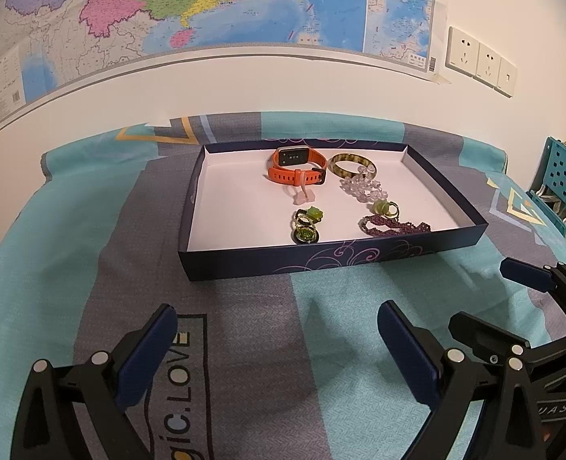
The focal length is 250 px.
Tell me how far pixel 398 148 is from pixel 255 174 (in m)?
0.220

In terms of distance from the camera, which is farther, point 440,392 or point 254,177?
point 254,177

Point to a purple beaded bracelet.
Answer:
[396, 228]

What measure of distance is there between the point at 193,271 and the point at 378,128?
0.372 m

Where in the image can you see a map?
[194,22]

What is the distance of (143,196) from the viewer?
0.251 meters

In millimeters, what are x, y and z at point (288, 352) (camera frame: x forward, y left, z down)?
(142, -4, 76)

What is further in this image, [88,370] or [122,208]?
[122,208]

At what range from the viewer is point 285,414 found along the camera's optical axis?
11.1cm

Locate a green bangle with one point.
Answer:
(352, 166)

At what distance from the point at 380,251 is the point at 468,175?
324 mm

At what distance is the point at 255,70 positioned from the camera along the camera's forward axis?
1.037 ft

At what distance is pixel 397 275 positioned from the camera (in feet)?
0.621

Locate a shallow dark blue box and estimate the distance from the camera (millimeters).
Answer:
(316, 262), 183 millimeters

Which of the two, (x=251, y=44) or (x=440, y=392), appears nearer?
(x=440, y=392)

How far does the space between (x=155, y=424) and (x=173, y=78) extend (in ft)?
1.350

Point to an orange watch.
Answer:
[295, 166]

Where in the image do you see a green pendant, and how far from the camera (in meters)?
(384,208), 0.239 meters

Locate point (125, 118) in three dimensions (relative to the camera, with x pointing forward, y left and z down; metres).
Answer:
(0.323, 0.261, -0.188)

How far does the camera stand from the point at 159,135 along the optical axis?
0.337 m

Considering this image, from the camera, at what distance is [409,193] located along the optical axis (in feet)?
0.923

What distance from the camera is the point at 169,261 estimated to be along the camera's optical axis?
0.188 metres

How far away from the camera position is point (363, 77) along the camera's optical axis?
337 millimetres
